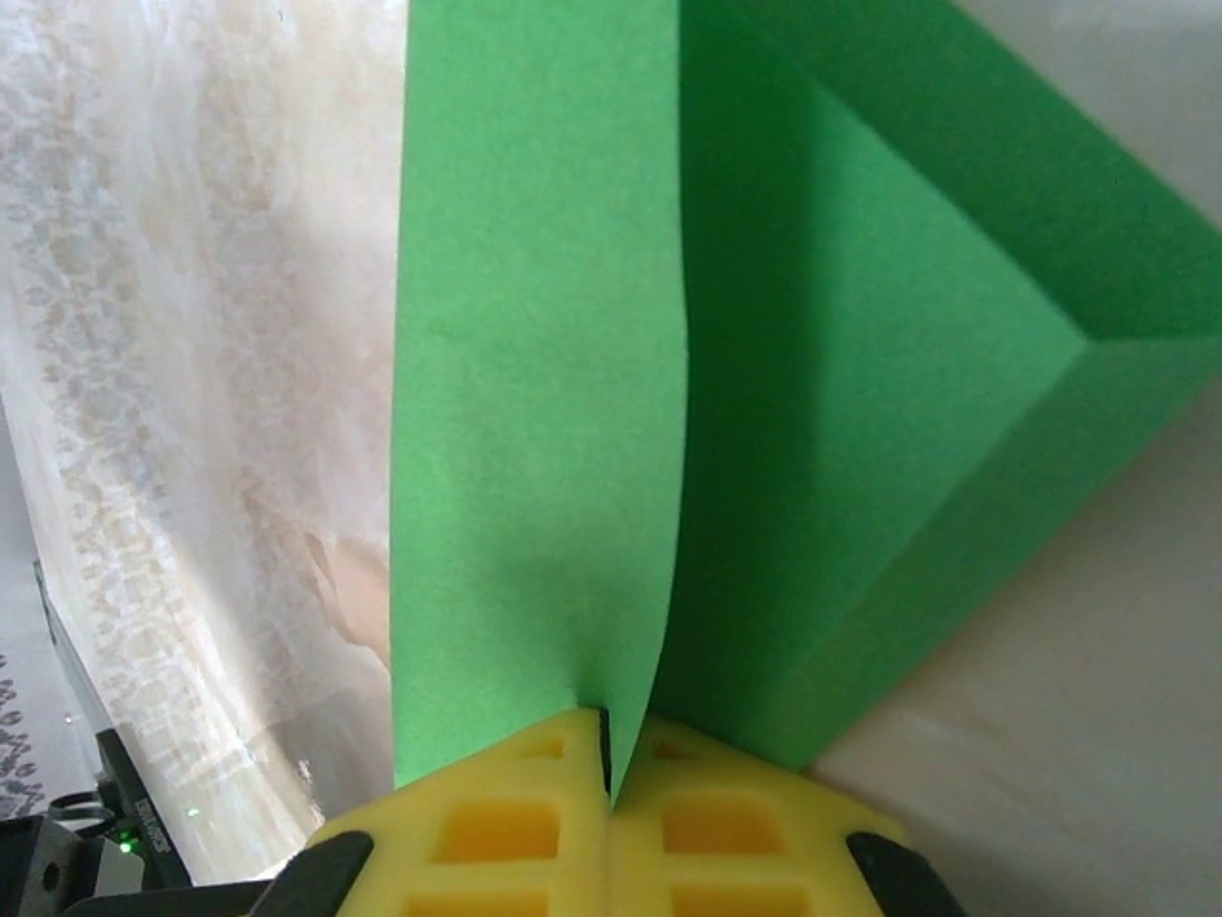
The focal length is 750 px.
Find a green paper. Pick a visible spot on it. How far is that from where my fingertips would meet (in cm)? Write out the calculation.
Where the fingertips would meet: pixel (616, 750), depth ≈ 9.3 cm
Green paper: pixel (951, 304), depth ≈ 5.4 cm
Ahead = object depth - fingertip depth = 5.4 - 9.3 = -3.9 cm
Right of the fingertips ≈ 2.4 cm
Down from the fingertips ≈ -4.7 cm
Straight-line distance = √(ahead² + right² + down²) = √((-3.9)² + 2.4² + (-4.7)²) = 6.6 cm
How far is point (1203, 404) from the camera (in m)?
0.05
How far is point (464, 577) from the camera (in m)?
0.10
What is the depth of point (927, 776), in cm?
6.6
